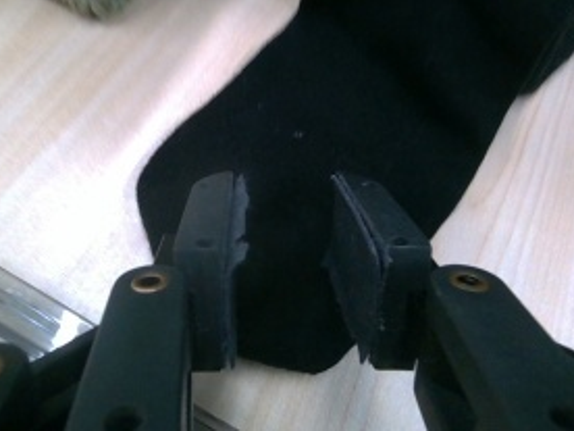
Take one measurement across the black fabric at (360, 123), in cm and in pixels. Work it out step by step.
Actual span ≈ 7.6 cm
Edge pixels: (264, 50), (459, 199)
Span in the image = √((459 - 264)² + (199 - 50)²) = 245 px
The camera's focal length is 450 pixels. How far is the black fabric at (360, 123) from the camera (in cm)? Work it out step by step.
Distance = focal length × actual span / span in the image = 450 × 7.6 / 245 = 14.0 cm
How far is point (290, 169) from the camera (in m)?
0.111
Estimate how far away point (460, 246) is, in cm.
12.7
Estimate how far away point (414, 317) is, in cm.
7.2
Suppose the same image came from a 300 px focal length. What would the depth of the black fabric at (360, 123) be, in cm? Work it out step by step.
Distance = focal length × actual span / span in the image = 300 × 7.6 / 245 = 9.3 cm
